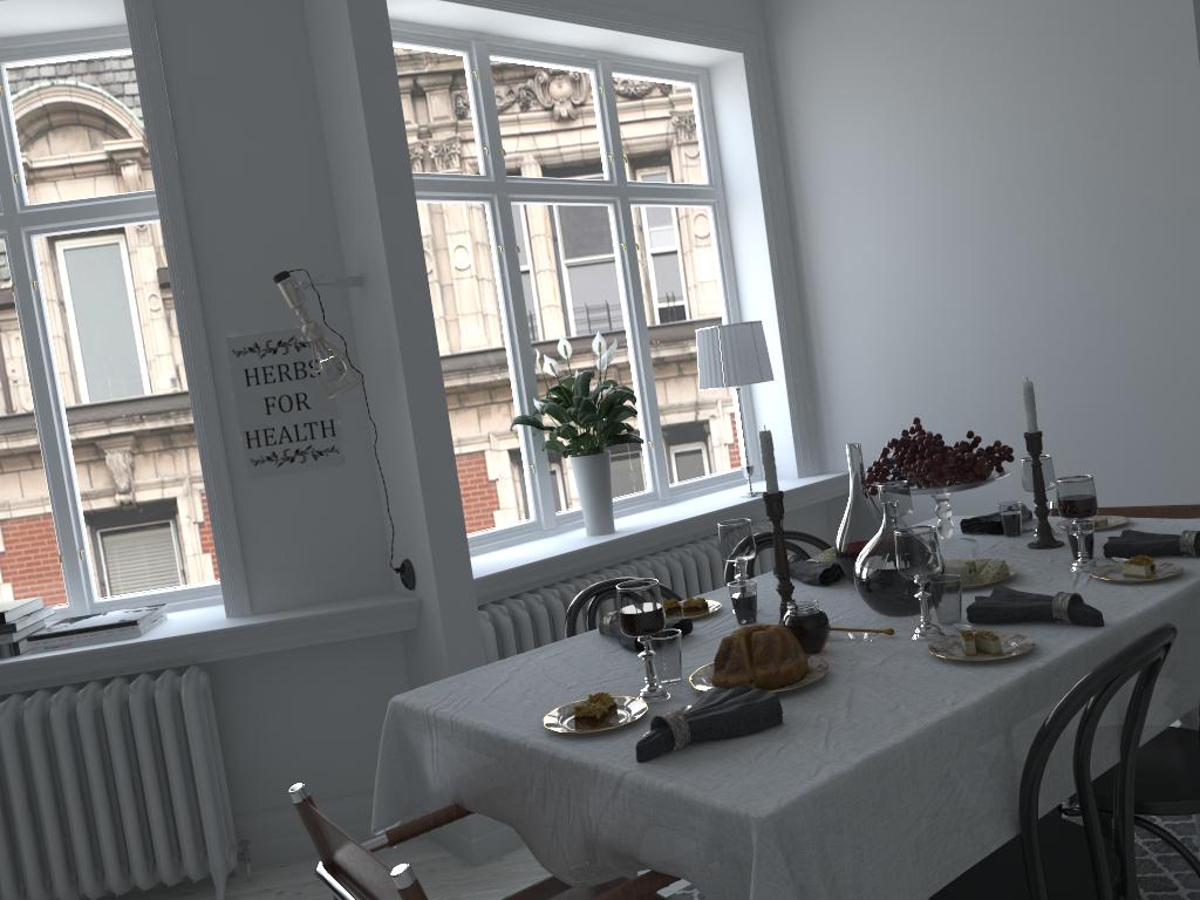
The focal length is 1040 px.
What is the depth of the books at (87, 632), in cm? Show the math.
Endpoints: (26, 639), (164, 616)
Physical span ≈ 46.0 cm
Span in pixels = √((164 - 26)² + (639 - 616)²) = 140 px
Depth = focal length × physical span / span in pixels = 1040 × 46.0 / 140 = 341.7 cm
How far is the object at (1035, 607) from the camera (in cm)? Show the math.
Endpoints: (966, 610), (1102, 614)
Physical span ≈ 27.0 cm
Span in pixels = √((1102 - 966)² + (614 - 610)²) = 136 px
Depth = focal length × physical span / span in pixels = 1040 × 27.0 / 136 = 206.5 cm
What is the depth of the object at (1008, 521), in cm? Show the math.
Endpoints: (1009, 501), (1014, 536)
Physical span ≈ 10.0 cm
Span in pixels = √((1014 - 1009)² + (536 - 501)²) = 35 px
Depth = focal length × physical span / span in pixels = 1040 × 10.0 / 35 = 297.1 cm
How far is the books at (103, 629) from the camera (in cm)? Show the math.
Endpoints: (26, 638), (165, 616)
Physical span ≈ 45.9 cm
Span in pixels = √((165 - 26)² + (638 - 616)²) = 141 px
Depth = focal length × physical span / span in pixels = 1040 × 45.9 / 141 = 338.6 cm
